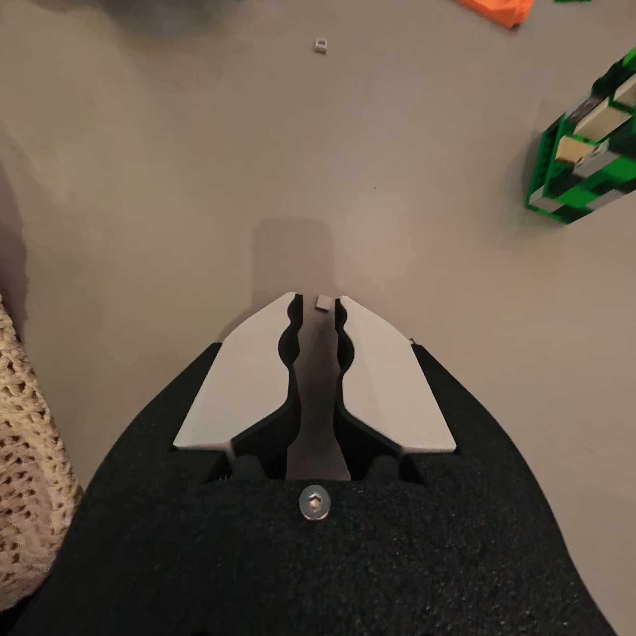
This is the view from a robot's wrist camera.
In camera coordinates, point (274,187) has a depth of 6.6 in.
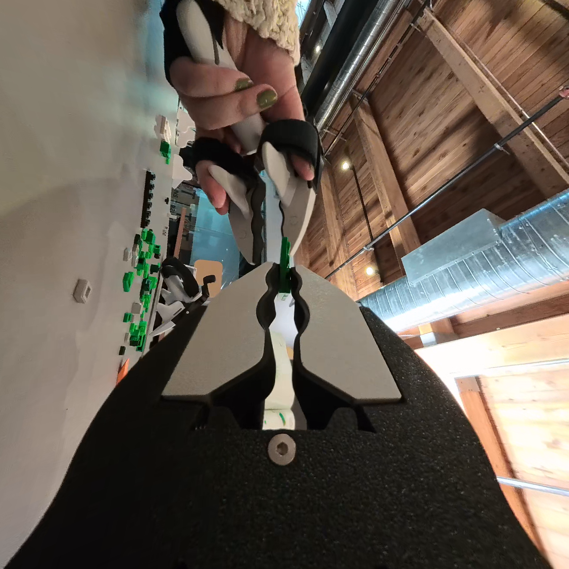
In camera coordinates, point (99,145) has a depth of 3.5 in.
